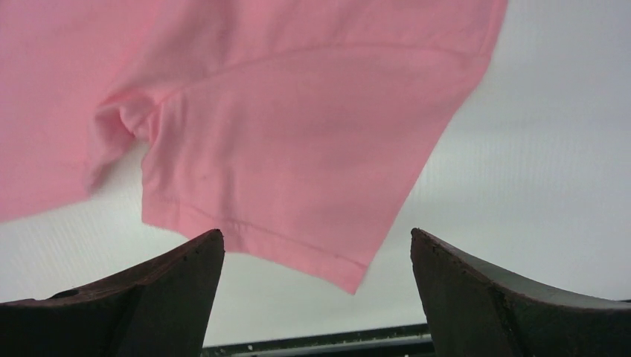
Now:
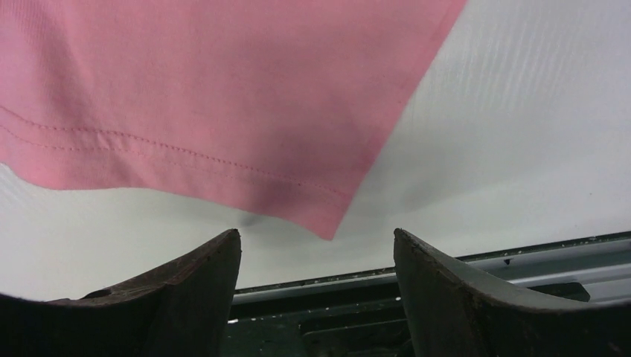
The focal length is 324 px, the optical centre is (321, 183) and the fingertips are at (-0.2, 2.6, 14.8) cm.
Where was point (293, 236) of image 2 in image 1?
[329, 295]
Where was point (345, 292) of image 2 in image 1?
[365, 351]
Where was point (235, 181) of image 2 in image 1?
[298, 253]
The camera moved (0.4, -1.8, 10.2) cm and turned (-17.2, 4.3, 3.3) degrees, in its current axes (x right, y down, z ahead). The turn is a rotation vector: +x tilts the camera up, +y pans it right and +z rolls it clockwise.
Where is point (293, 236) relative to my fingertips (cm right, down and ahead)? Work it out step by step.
In image 1: (329, 295)
Lens distortion: small
Corrected for the turn = (329, 295) rotated by (17.2, -4.3, -3.3) degrees = (308, 194)
Disparity in y = 194 - 236 = -42 px
Pixels from centre = 194 - 183 = 11 px
Depth = (focal length · move down - pixels from centre · move ahead) / disparity = (324 · (-1.8) - 11 · 10.2) / (-42) = (-583.2 - 112.2) / (-42) = -695.4 / (-42) = 16.6 cm
Right of the camera = (x - centre x) · depth / focal length = (293 - 321) · 16.6 / 324 = -1.4 cm
Down from the camera = (y - centre y) · depth / focal length = (236 - 183) · 16.6 / 324 = 2.7 cm
From the fingertips = (right, down, depth) - fingertips = (-1.4, 2.7, 16.6) - (-0.2, 2.6, 14.8) = (-1.2, 0.1, 1.8) cm
Would closing now pinch that exact spot? maybe
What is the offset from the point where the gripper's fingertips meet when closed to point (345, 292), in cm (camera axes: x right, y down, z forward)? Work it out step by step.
In image 1: (365, 351)
Lens distortion: small
Corrected for the turn = (365, 351) rotated by (17.2, -4.3, -3.3) degrees = (343, 239)
Disparity in y = 239 - 292 = -53 px
Pixels from centre = 239 - 183 = 56 px
Depth = (focal length · move down - pixels from centre · move ahead) / disparity = (324 · (-1.8) - 56 · 10.2) / (-53) = (-583.2 - 571.2) / (-53) = -1154.4 / (-53) = 21.8 cm
Right of the camera = (x - centre x) · depth / focal length = (345 - 321) · 21.8 / 324 = 1.6 cm
Down from the camera = (y - centre y) · depth / focal length = (292 - 183) · 21.8 / 324 = 7.3 cm
From the fingertips = (right, down, depth) - fingertips = (1.6, 7.3, 21.8) - (-0.2, 2.6, 14.8) = (1.8, 4.7, 7.0) cm
Would closing now pinch that exact spot? no
